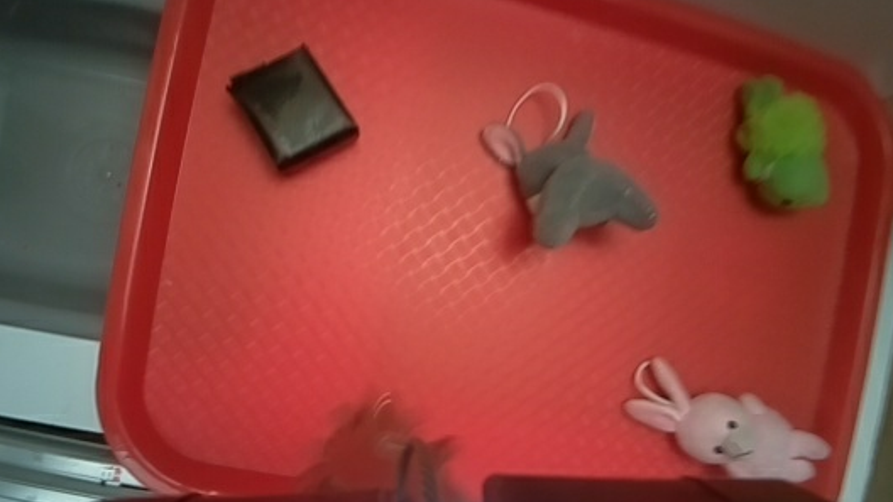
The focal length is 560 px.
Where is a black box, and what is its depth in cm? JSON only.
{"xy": [290, 103], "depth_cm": 25.4}
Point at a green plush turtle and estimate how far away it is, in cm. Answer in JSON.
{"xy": [783, 142], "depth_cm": 29.2}
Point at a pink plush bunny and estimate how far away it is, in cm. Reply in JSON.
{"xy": [731, 430], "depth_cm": 29.0}
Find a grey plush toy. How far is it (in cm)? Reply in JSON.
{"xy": [577, 191], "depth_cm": 24.7}
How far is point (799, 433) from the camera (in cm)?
30.6
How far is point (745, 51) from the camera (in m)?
0.30
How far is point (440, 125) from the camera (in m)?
0.29
